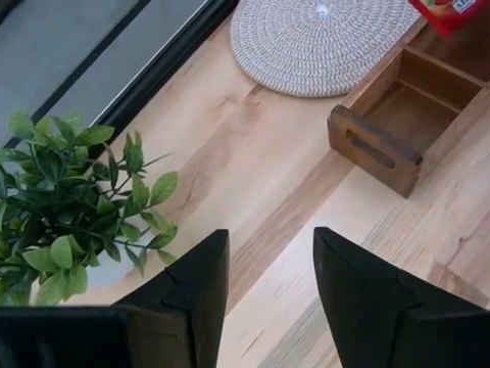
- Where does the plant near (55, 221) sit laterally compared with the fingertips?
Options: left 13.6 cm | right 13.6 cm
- left 13.6 cm
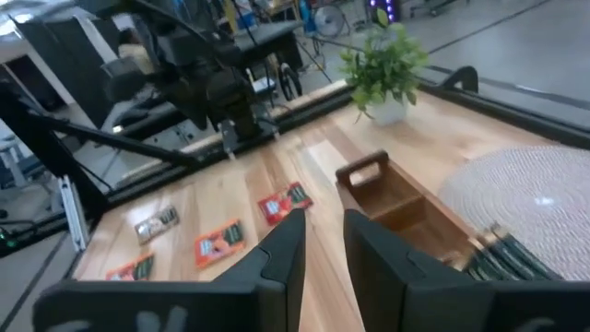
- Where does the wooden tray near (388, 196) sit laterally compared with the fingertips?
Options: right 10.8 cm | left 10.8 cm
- right 10.8 cm
